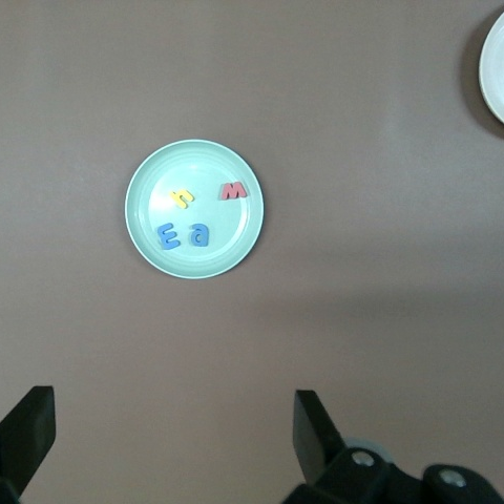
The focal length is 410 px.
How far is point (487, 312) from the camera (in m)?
0.611
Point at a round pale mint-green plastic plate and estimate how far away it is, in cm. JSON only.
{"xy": [224, 207], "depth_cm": 60.4}
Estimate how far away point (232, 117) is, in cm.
59.5
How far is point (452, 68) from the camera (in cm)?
57.8
